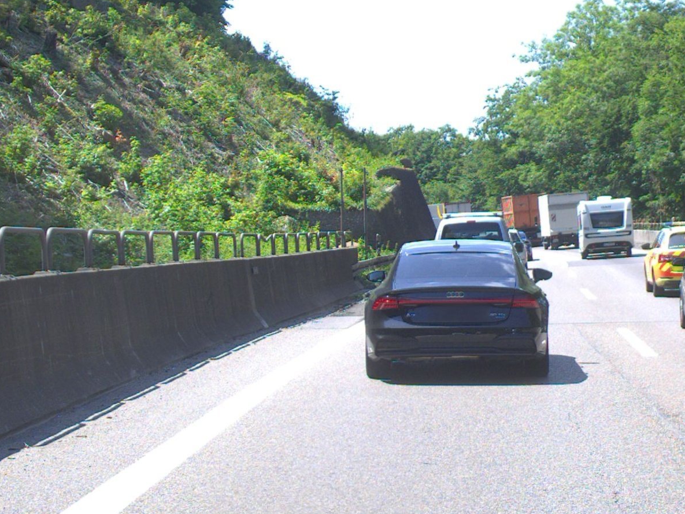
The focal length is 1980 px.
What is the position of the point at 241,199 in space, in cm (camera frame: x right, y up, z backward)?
(-317, 179, -6225)

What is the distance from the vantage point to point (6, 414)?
569 inches

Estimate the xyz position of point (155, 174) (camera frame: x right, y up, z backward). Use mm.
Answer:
(-5642, 2457, -60130)

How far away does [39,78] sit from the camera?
62.5m

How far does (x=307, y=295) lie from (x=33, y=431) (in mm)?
22013

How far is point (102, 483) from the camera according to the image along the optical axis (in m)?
12.1

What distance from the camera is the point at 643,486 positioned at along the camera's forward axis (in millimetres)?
11830

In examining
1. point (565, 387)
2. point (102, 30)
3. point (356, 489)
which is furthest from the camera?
point (102, 30)

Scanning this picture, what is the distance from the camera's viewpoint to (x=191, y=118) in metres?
70.2

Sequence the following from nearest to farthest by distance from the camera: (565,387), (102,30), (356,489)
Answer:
1. (356,489)
2. (565,387)
3. (102,30)

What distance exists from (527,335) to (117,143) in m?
44.7

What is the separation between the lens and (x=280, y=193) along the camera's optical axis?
6216 centimetres

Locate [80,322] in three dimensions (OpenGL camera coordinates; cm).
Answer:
(-235, -59, -1788)

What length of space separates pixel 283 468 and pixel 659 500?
279 centimetres

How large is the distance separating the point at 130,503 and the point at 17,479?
4.64 ft

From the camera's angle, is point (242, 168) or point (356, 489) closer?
point (356, 489)

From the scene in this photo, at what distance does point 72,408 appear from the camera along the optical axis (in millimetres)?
16297

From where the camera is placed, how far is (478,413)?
55.1 feet

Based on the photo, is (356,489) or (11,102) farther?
(11,102)

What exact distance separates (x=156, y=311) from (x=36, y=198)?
1161 inches

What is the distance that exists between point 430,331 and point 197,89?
55.8m

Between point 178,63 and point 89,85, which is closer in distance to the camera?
point 89,85

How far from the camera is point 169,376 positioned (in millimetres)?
21025
